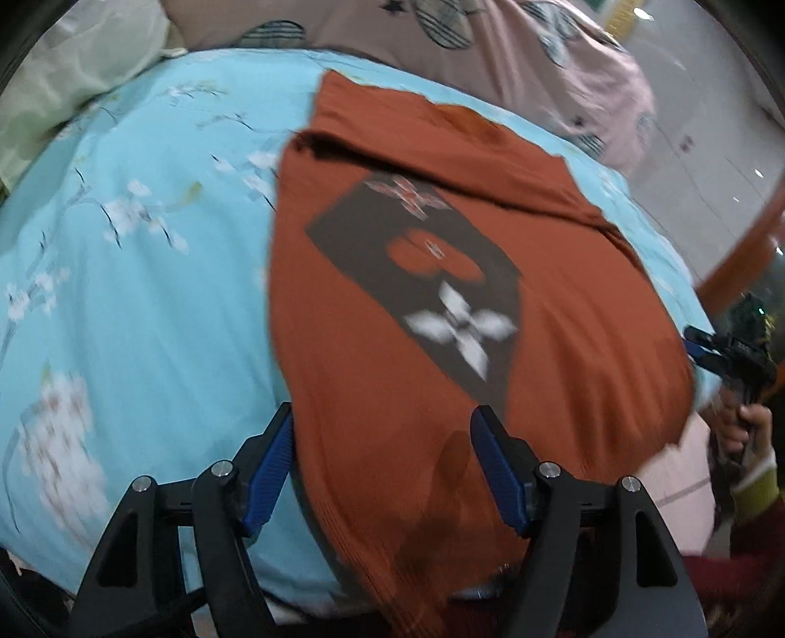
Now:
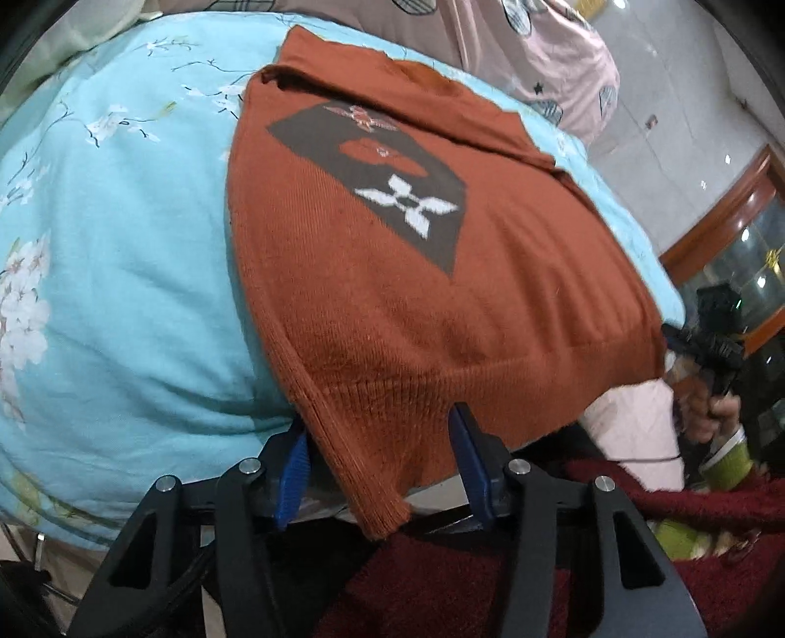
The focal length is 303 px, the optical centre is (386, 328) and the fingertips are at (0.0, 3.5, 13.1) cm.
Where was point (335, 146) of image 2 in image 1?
[381, 251]
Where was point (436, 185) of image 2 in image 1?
[491, 289]
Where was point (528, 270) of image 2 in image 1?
[578, 384]
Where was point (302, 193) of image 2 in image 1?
[351, 337]
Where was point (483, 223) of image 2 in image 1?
[537, 332]
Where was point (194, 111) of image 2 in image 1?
[222, 199]
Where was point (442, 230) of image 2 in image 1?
[500, 362]
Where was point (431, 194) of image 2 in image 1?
[485, 305]
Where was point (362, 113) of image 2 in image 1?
[407, 187]
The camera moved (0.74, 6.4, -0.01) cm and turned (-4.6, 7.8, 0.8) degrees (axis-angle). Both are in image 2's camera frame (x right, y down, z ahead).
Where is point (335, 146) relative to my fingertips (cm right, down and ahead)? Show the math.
Match in image 1: (381, 251)
Lens distortion: too large to triangulate
Estimated depth ≈ 18.2 cm
Right of the camera ≈ -3.6 cm
Down from the camera ≈ -12.6 cm
From the fingertips = (right, down, depth) - fingertips = (-3.6, -12.6, 18.2) - (0.0, 3.5, 13.1) = (-3.6, -16.1, 5.1) cm
Between the fingers? no
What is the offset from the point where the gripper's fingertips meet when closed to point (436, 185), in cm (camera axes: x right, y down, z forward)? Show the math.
Match in image 1: (491, 289)
Lens distortion: too large to triangulate
Estimated depth ≈ 21.0 cm
Right of the camera ≈ 3.8 cm
Down from the camera ≈ -10.8 cm
From the fingertips = (right, down, depth) - fingertips = (3.8, -10.8, 21.0) - (0.0, 3.5, 13.1) = (3.8, -14.3, 7.9) cm
Between the fingers? no
